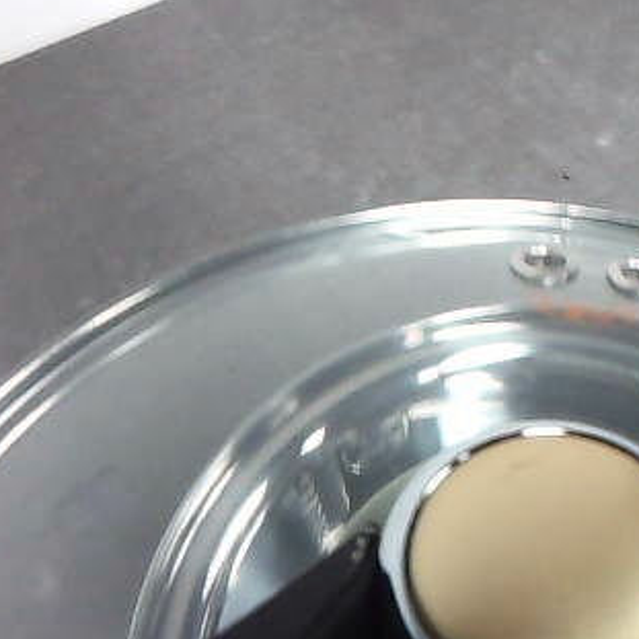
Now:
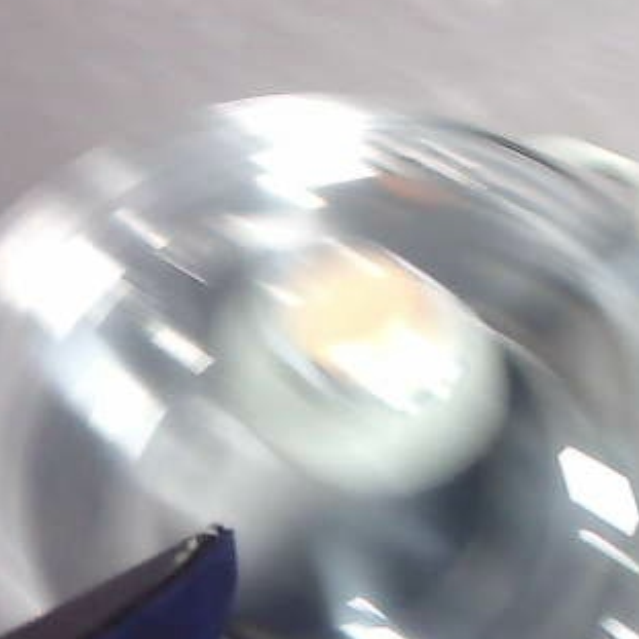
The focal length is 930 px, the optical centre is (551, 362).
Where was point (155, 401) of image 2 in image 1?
hidden
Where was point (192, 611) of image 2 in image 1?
on the gripper
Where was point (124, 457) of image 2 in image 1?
out of view
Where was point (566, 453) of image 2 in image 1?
out of view
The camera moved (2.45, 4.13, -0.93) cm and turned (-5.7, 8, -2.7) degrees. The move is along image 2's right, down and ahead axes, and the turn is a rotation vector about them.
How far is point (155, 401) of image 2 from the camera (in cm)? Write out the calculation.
Same point in image 1: hidden, so can't triangulate
Estimated depth ≈ 34.8 cm
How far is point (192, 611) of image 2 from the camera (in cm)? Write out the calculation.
Same point in image 1: it moves with the camera, so can't triangulate
Estimated depth ≈ 10.0 cm
